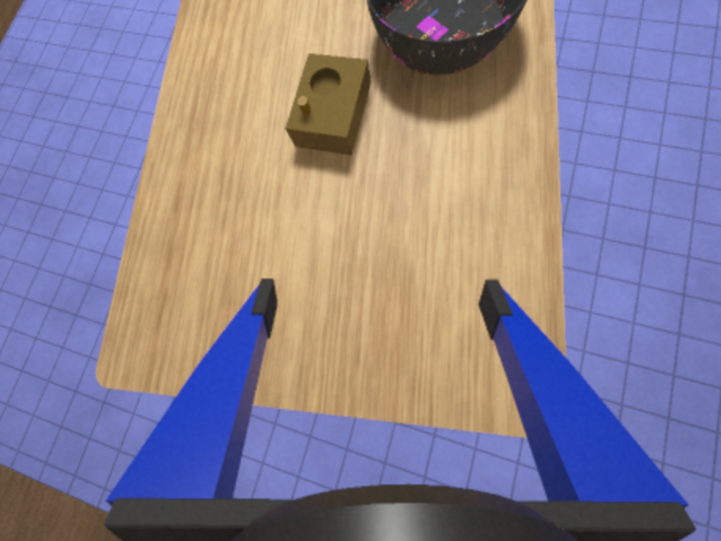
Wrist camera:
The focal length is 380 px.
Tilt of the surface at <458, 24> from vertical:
90°
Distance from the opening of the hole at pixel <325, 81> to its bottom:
1.0 cm
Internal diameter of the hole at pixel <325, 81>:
2.9 cm
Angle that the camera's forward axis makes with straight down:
14°
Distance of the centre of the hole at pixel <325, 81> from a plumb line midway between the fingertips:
22.5 cm
